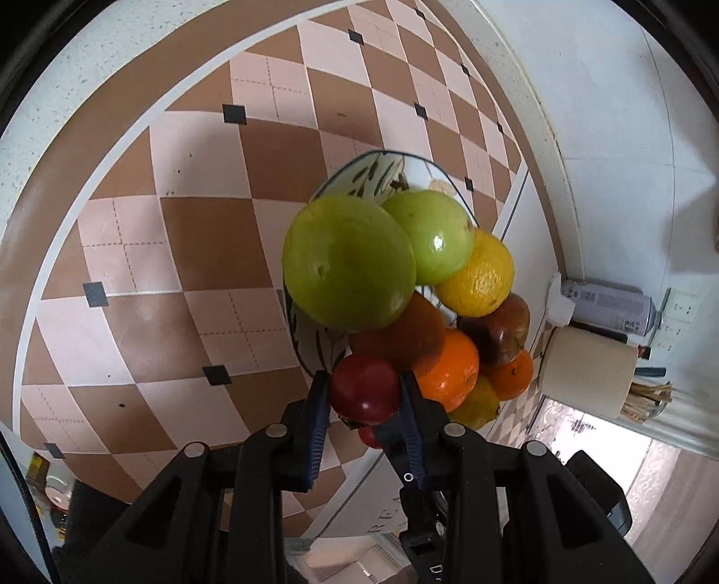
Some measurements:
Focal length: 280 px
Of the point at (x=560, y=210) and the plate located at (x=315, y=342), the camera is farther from the point at (x=560, y=210).
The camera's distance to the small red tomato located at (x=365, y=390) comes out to 109 mm.
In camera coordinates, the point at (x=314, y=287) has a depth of 93 mm.
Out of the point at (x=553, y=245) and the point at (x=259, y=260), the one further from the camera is the point at (x=553, y=245).
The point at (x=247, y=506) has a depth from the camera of 48 mm.
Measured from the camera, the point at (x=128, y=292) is 101 mm away.
